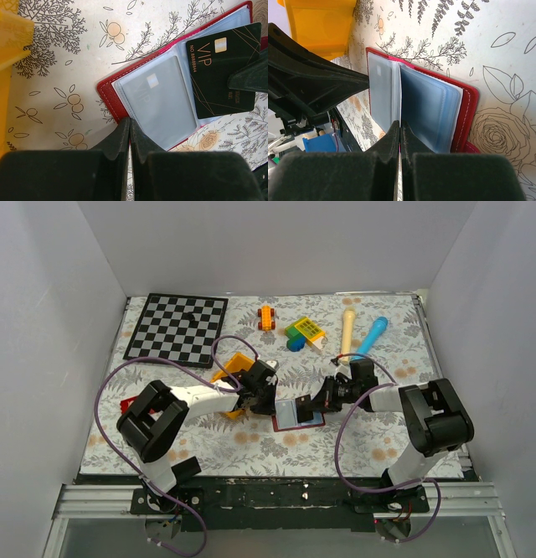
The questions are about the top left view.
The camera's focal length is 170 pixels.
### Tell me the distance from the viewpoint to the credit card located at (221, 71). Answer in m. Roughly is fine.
0.15 metres

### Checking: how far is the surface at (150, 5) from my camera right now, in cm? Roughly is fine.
13 centimetres

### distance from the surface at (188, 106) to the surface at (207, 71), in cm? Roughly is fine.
4 centimetres

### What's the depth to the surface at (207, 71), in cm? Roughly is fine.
15 centimetres

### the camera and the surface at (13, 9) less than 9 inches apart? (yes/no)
Yes

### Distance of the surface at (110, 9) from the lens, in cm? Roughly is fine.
12 centimetres

